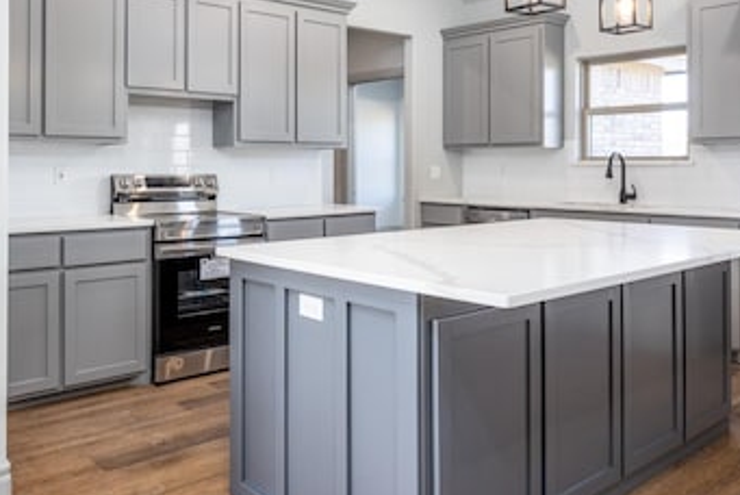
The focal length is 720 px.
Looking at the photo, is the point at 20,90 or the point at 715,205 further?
the point at 715,205

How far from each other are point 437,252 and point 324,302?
479 mm

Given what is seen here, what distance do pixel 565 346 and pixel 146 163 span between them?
307cm

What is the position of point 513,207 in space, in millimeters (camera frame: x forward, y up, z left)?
(5550, 321, -1068)

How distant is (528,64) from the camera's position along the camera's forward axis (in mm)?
5817

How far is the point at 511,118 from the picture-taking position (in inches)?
235

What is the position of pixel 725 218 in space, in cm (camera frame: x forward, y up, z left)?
(458, 20, -214)

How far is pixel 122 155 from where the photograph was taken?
442cm

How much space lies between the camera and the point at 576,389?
2.53 metres

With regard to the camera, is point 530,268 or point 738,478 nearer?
point 530,268

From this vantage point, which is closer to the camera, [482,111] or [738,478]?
[738,478]

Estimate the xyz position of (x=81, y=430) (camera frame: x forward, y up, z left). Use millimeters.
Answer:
(3313, -847, 1349)

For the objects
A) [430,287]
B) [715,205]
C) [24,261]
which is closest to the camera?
[430,287]

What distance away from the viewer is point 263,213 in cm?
473

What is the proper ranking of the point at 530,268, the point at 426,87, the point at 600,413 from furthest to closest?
the point at 426,87 > the point at 600,413 > the point at 530,268

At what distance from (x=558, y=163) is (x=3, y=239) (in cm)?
462

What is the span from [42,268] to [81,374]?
1.99 ft

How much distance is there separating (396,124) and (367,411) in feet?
21.0

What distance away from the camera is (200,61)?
439cm

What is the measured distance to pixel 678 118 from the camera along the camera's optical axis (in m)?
5.46

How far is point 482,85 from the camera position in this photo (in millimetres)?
6116

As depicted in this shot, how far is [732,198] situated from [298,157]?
3.06 meters

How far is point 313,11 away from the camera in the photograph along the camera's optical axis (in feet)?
16.5
